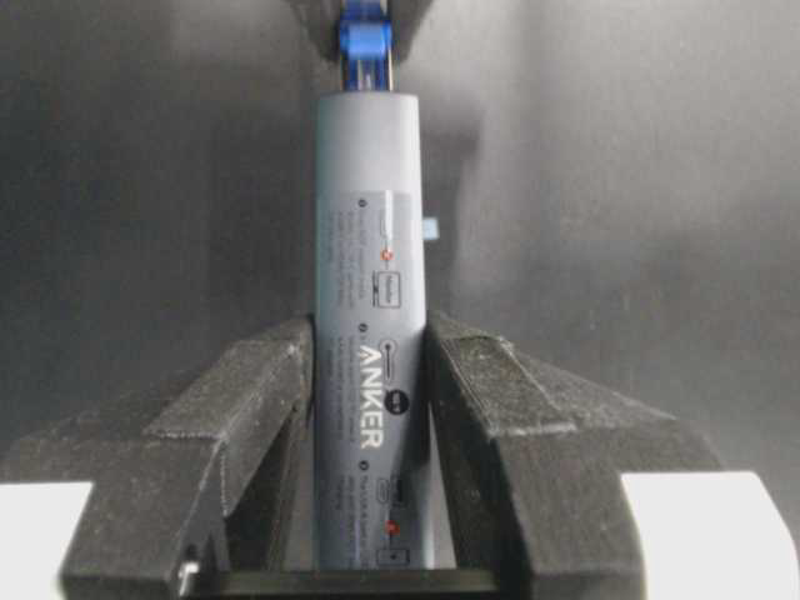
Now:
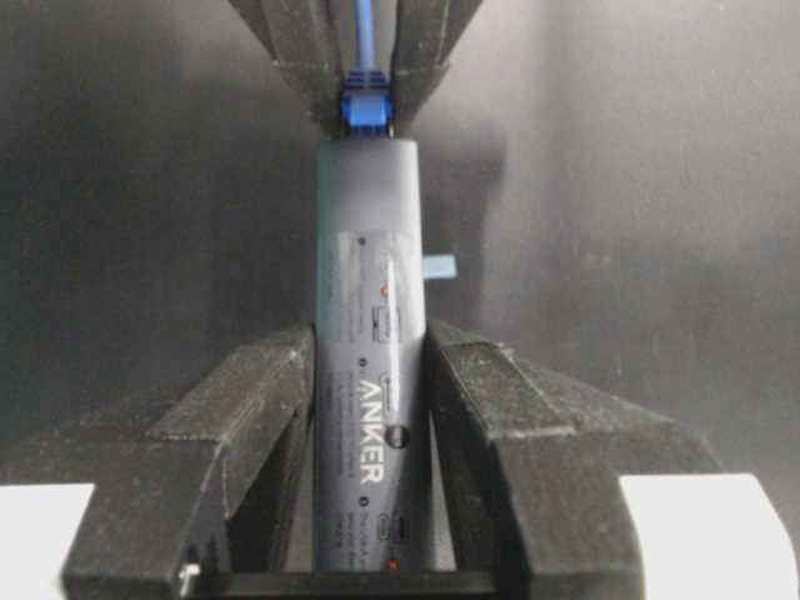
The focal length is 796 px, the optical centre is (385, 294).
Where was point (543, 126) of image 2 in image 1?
[518, 96]
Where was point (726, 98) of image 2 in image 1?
[695, 68]
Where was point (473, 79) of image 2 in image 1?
[450, 50]
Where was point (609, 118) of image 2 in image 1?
[582, 87]
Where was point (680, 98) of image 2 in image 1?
[650, 68]
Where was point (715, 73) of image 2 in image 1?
[684, 44]
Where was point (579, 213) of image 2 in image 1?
[553, 179]
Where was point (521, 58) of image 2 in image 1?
[497, 29]
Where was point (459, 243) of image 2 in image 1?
[437, 208]
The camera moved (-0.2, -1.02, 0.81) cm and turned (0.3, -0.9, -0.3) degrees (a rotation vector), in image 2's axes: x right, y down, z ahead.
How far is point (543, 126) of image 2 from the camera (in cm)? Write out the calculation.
Same point in image 1: (518, 96)
Lens distortion: small
Without the rotation = (518, 96) rotated by (-0.3, 0.9, 0.3) degrees = (532, 101)
Shift in y = 101 - 126 = -25 px
Pixels from centre = 101 - 294 = -193 px
Depth = (focal length × move down - pixels from centre × move ahead) / shift = (796 × (-1.02) - (-193) × 0.81) / (-25) = (-811.92 - (-156.33)) / (-25) = -655.59 / (-25) = 26.2 cm
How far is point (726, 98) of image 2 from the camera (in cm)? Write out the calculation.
Same point in image 1: (695, 68)
Lens distortion: small
Without the rotation = (695, 68) rotated by (-0.3, 0.9, 0.3) degrees = (710, 73)
Shift in y = 73 - 98 = -25 px
Pixels from centre = 73 - 294 = -221 px
Depth = (focal length × move down - pixels from centre × move ahead) / shift = (796 × (-1.02) - (-221) × 0.81) / (-25) = (-811.92 - (-179.01)) / (-25) = -632.91 / (-25) = 25.3 cm
